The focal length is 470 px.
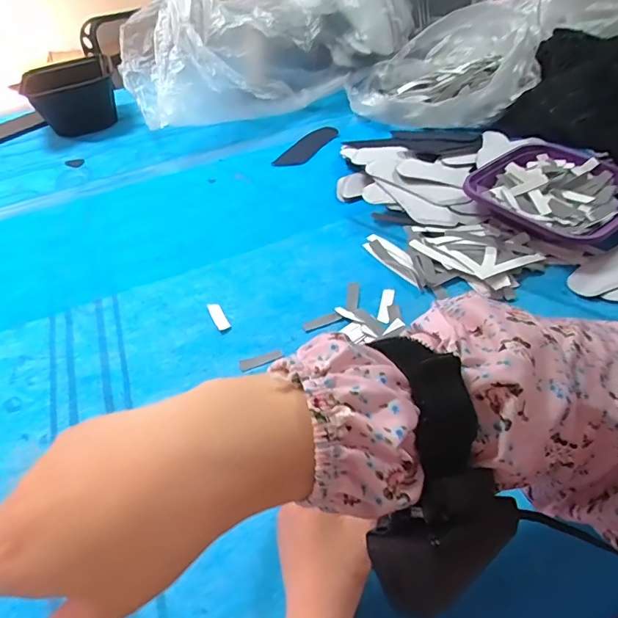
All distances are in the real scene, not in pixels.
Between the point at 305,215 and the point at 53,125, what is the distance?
0.535 m

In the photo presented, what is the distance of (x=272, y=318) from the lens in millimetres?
524

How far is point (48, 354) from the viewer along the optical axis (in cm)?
51.9

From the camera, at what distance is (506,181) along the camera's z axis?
22.53 inches

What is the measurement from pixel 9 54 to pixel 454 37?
2438 mm

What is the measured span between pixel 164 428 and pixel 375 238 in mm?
450

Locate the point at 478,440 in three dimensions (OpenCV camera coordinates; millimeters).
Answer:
(68, 53, 192)

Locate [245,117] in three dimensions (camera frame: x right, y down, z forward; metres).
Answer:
(-0.106, -0.321, 0.794)

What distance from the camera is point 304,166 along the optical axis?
72.7 centimetres

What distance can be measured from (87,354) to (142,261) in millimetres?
147

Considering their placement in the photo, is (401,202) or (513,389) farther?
(401,202)

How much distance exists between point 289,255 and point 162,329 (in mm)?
179

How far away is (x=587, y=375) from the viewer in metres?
0.207

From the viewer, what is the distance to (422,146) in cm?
66.0

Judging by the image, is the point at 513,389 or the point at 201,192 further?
the point at 201,192

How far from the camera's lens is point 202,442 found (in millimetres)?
165

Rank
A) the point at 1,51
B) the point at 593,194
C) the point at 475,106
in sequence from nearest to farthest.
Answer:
1. the point at 593,194
2. the point at 475,106
3. the point at 1,51

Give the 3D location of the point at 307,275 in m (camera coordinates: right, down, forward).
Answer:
(-0.002, -0.040, 0.568)

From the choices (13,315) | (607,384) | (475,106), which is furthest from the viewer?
(475,106)

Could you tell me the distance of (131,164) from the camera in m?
0.782

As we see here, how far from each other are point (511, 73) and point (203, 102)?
44.4 centimetres

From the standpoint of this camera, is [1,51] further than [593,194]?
Yes

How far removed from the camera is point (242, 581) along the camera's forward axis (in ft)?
1.143
